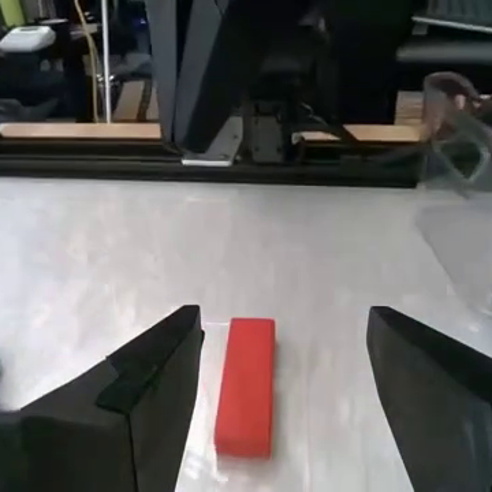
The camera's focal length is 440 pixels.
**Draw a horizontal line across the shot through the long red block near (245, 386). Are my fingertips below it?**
no

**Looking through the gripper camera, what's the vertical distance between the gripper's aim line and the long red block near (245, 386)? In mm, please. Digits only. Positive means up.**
-82

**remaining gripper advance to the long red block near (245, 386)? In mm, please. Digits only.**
86

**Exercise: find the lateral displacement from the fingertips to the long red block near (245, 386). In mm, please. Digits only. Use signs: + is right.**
-4

